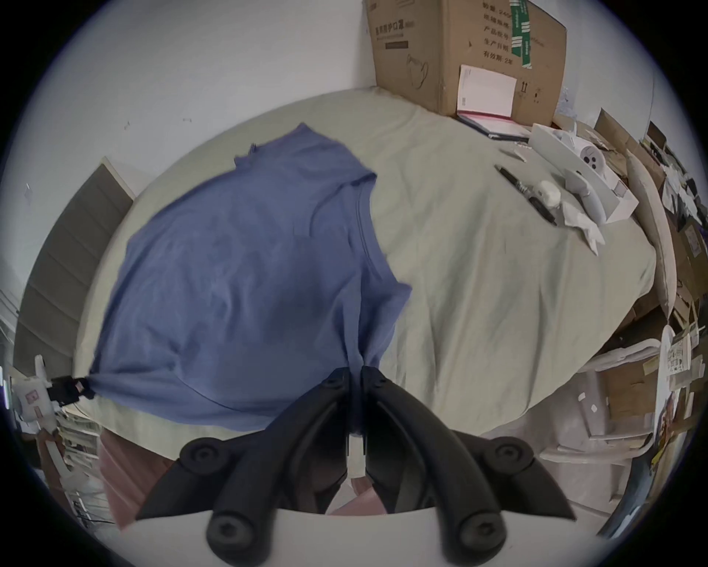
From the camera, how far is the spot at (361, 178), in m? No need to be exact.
0.27 metres

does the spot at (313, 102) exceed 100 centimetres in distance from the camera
Nope

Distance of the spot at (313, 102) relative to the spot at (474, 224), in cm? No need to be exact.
83 centimetres

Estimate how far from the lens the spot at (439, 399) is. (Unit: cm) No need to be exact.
14 centimetres

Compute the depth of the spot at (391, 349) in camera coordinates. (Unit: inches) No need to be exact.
7 inches

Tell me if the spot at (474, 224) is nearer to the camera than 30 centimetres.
Yep

